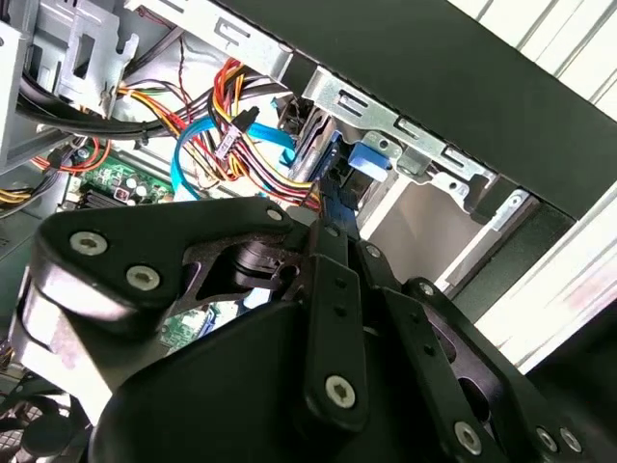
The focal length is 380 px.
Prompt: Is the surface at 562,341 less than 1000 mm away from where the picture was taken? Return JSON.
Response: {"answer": true}

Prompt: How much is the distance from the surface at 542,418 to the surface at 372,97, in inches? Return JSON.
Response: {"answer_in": 4.3}

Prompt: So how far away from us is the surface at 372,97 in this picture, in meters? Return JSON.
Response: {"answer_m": 0.138}

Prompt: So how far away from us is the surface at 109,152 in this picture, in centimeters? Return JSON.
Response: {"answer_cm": 31.8}

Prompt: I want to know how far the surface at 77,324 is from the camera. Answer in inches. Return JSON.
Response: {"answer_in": 2.6}

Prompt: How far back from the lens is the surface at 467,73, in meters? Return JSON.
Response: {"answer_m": 0.130}

